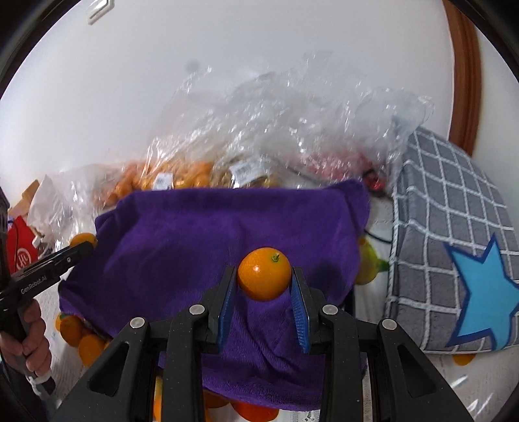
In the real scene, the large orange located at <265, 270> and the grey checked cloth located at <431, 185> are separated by 232 millimetres, point to point.
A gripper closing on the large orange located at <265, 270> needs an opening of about 31 millimetres.
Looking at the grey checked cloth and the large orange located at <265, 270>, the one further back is the grey checked cloth.
